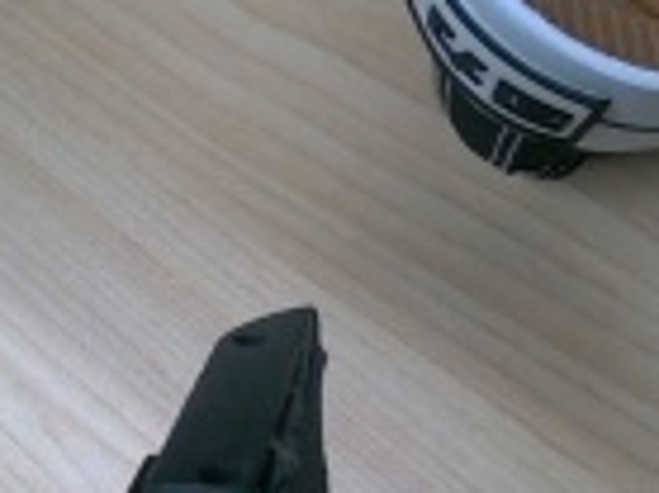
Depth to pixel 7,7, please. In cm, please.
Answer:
23.9 centimetres
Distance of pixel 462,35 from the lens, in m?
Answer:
0.139 metres
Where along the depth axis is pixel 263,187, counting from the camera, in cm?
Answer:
21.7 centimetres
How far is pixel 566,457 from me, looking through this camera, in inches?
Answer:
7.6 inches
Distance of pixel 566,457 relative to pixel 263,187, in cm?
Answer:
8.3 centimetres
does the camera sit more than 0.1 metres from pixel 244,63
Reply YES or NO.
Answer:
YES
